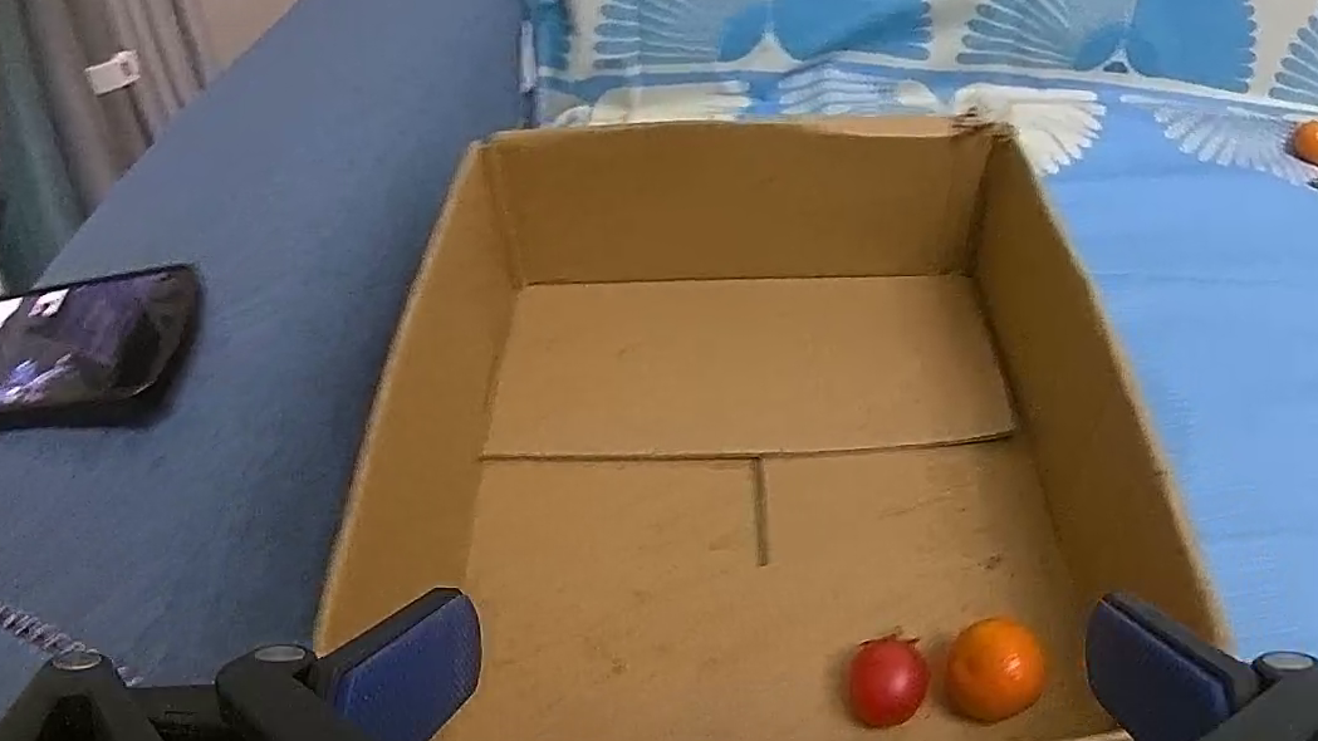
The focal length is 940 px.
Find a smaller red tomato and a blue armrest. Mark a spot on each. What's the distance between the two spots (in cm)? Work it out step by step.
Smaller red tomato: pixel (888, 671), depth ≈ 33.9 cm
Blue armrest: pixel (170, 545), depth ≈ 27.3 cm
Difference in the image plane ≈ 26.0 cm
Depth difference = 33.9 - 27.3 = 6.6 cm
Straight-line distance = √(difference in the image plane² + depth difference²) = √(26.0² + 6.6²) = 26.8 cm
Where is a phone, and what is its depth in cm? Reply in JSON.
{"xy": [72, 353], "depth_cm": 28.5}
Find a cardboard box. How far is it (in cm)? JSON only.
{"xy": [728, 403], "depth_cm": 47.4}
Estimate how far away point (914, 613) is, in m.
0.387
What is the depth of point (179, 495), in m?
0.284
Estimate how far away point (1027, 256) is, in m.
0.450
